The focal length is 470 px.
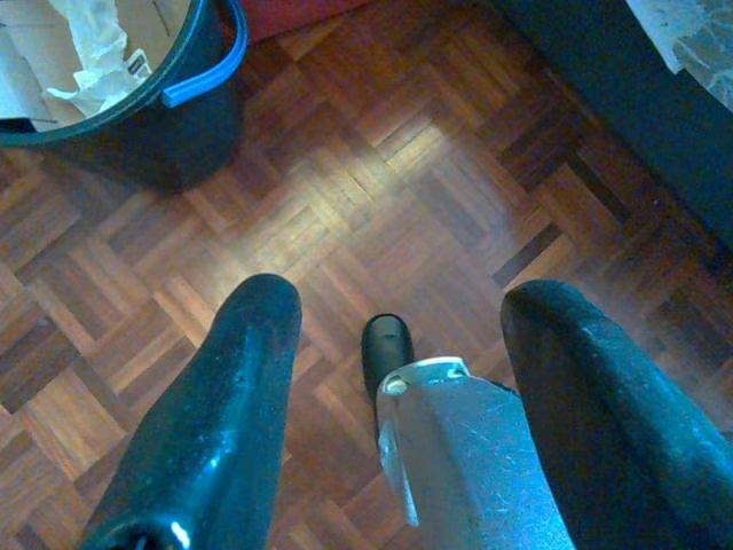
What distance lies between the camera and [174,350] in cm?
63.9

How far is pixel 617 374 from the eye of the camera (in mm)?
65

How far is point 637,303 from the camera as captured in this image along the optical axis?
2.160 feet

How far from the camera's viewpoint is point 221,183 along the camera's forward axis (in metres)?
0.66

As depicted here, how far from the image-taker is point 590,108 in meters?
0.67

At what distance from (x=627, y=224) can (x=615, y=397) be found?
0.70 m

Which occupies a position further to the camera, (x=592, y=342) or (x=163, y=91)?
(x=163, y=91)

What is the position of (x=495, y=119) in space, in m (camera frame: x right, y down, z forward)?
(0.192, -0.229, 0.674)

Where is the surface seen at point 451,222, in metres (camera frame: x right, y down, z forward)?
(0.124, -0.074, 0.662)

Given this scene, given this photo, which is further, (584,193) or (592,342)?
(584,193)

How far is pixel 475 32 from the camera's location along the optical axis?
68.2 cm

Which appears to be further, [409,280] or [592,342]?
[409,280]

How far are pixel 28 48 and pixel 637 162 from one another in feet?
2.60

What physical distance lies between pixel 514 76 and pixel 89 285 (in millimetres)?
689

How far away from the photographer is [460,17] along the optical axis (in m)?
0.68

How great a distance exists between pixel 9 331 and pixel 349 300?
18.68 inches

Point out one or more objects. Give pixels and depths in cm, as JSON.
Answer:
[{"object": "floor", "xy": [378, 171], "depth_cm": 66.4}]

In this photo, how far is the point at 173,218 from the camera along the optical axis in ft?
2.14
